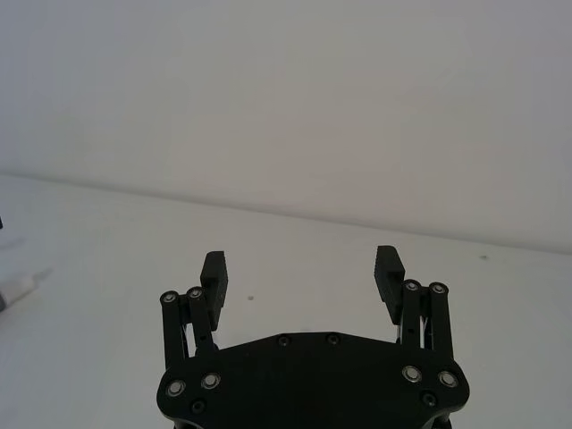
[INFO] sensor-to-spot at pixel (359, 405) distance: 94mm
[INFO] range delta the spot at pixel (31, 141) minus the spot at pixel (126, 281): 190mm
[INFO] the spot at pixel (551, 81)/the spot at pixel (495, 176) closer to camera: the spot at pixel (551, 81)
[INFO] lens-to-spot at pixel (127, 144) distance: 523mm
